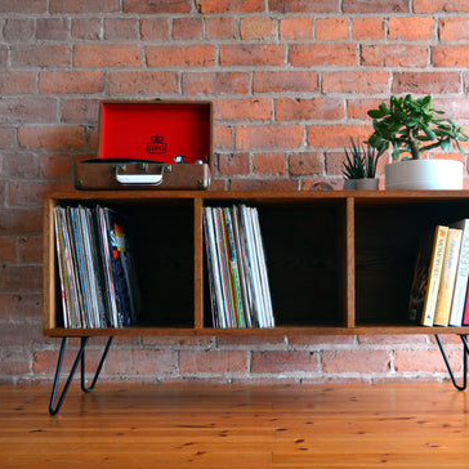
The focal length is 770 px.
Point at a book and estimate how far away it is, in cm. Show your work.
Location: (463, 269)
Edge pixels: (456, 326), (468, 218)
Size in the image = √((468 − 456)² + (326 − 218)²) = 109 px
Physical size ≈ 27.2 cm
Depth = focal length × physical size ÷ size in the image = 770 × 27.2 ÷ 109 = 192.1 cm
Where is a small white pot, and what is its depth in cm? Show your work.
Location: (424, 175)
Edge pixels: (385, 175), (461, 174)
Size in the image = √((461 − 385)² + (175 − 174)²) = 76 px
Physical size ≈ 19.0 cm
Depth = focal length × physical size ÷ size in the image = 770 × 19.0 ÷ 76 = 192.5 cm
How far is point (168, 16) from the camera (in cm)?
225.6
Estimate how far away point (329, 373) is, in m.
2.25
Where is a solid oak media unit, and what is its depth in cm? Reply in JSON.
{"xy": [303, 264], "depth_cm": 219.9}
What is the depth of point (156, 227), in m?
2.20
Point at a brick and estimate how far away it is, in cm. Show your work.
Location: (141, 362)
Edge pixels: (92, 362), (175, 361)
Size in the image = √((175 − 92)² + (362 − 361)²) = 83 px
Physical size ≈ 24.5 cm
Depth = focal length × physical size ÷ size in the image = 770 × 24.5 ÷ 83 = 227.3 cm
